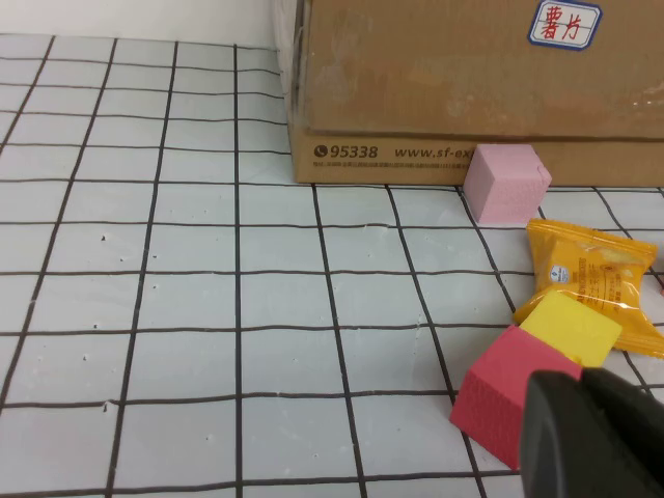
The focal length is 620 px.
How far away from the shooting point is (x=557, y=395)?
99 mm

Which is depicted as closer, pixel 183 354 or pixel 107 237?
pixel 183 354

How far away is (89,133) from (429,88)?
237mm

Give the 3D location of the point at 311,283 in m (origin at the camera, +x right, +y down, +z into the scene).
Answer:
(-0.009, 0.015, 0.348)

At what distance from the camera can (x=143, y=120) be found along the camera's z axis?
461 millimetres

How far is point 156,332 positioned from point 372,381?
0.109m

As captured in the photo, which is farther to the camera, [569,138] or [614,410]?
[569,138]

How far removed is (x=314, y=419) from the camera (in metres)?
0.282

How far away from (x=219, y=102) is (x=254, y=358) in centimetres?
26.1

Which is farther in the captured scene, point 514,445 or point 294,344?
point 294,344

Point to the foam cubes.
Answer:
(519, 394)

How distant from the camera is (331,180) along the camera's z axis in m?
0.417

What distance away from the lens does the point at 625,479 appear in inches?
2.99

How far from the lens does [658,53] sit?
0.373 m

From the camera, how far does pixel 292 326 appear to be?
32.3 centimetres

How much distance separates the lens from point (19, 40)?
21.06 inches

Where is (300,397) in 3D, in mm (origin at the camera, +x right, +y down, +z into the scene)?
(-13, 65, 290)

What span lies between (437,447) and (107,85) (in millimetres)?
379
